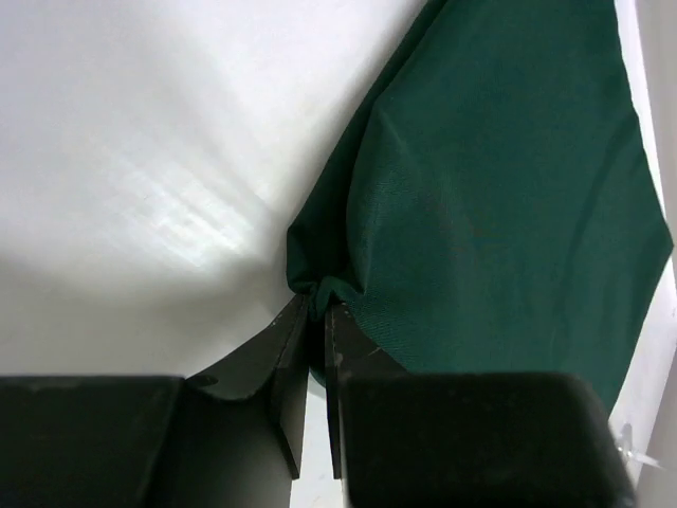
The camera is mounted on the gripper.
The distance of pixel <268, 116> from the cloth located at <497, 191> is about 6.1 inches.
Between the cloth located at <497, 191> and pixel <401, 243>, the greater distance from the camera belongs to the cloth located at <497, 191>.
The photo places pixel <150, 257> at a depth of 4.9 inches.
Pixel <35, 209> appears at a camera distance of 4.1 inches.
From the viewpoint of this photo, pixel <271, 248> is 5.9 inches away.
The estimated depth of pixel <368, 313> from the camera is 6.9 inches.
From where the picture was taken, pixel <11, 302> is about 4.0 inches away.
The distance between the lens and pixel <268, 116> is 5.6 inches.
